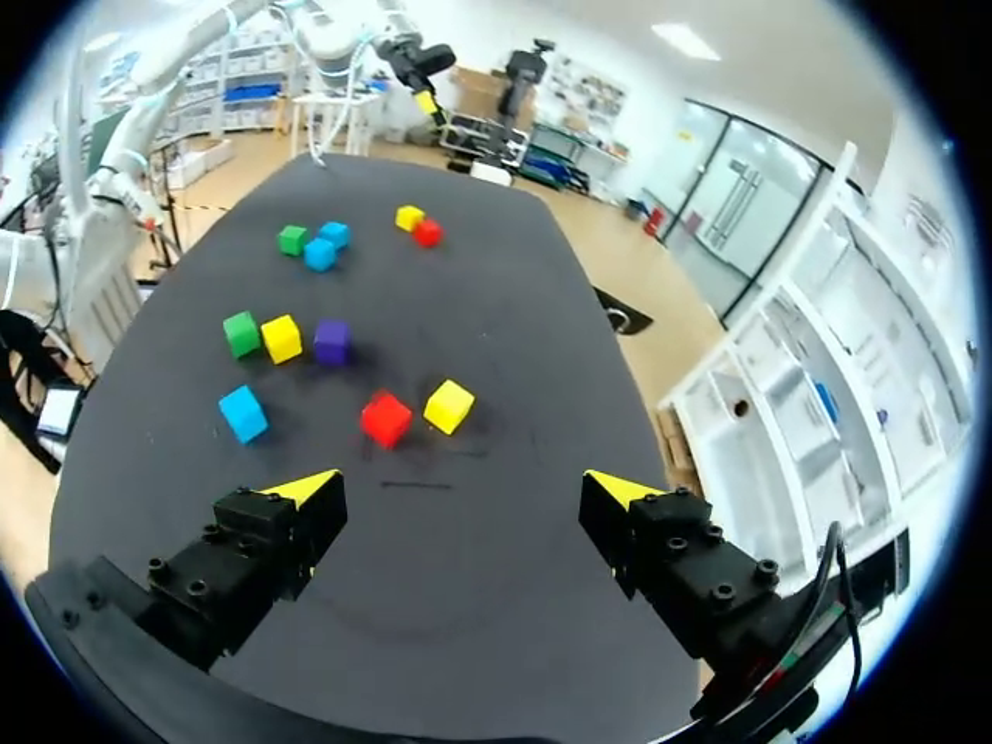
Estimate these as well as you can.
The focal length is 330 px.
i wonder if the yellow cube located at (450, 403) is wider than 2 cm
yes

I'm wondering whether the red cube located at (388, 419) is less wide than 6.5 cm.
yes

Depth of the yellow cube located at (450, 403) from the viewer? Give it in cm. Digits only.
27.9

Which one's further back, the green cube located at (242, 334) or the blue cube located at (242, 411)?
green cube

